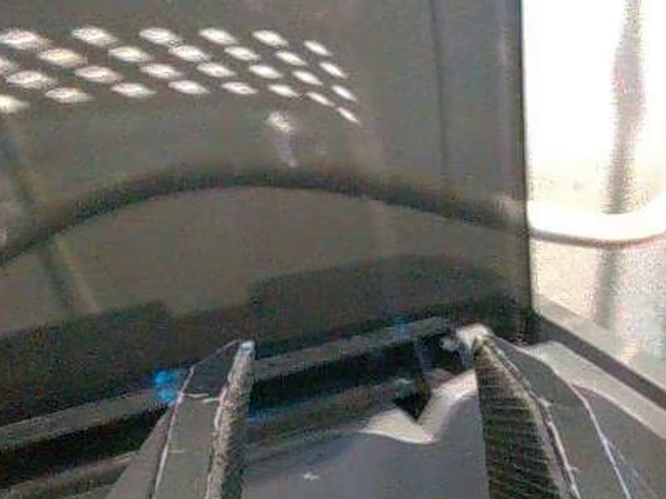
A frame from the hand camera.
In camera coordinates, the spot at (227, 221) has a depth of 25.4 centimeters.
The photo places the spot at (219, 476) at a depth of 7.6 centimeters.
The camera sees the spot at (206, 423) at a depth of 8.3 centimeters.
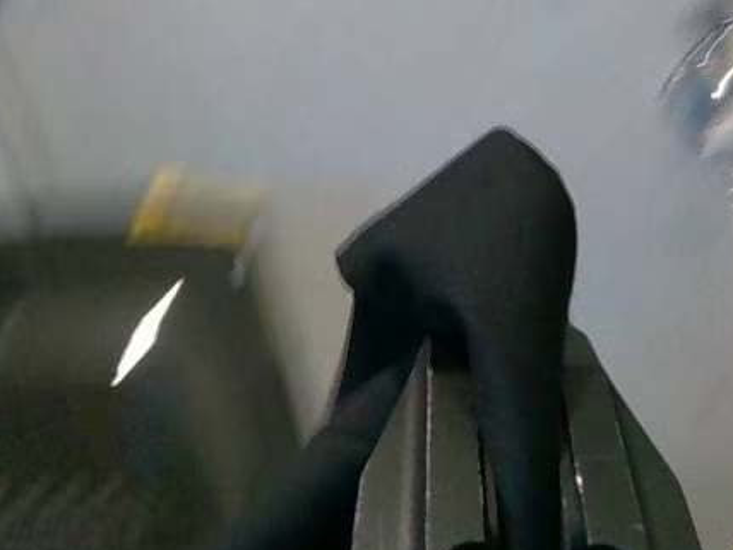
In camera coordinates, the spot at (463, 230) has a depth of 9.1 centimeters.
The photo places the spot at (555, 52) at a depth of 36.3 centimeters.
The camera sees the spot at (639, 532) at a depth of 6.6 centimeters.
